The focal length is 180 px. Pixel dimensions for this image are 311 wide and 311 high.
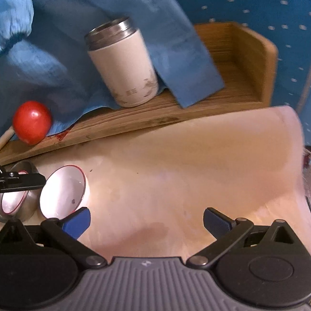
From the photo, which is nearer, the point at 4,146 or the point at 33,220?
the point at 33,220

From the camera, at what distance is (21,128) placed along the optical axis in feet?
0.712

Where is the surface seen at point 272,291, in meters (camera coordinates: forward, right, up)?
(0.032, 0.035, -0.039)

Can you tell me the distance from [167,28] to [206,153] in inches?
6.37

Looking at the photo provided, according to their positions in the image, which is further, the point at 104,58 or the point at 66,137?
the point at 66,137

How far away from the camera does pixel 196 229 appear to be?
7.06 inches

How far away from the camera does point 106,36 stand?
0.154 meters

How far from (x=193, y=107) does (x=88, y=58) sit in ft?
0.545

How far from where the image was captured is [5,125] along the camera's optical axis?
29.5cm

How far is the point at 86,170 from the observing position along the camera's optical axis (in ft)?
0.895

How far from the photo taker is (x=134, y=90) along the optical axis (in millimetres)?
206

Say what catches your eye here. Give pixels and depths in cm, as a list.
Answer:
- white steel-topped tumbler (123, 65): 18.0 cm

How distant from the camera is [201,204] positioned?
0.194m

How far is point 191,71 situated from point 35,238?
22.6 cm

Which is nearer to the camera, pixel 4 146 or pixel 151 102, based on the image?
pixel 151 102

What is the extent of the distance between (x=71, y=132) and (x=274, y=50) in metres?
0.280

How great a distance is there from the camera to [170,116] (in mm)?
204

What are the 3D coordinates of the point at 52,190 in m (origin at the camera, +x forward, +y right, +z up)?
(0.248, -0.166, -0.055)
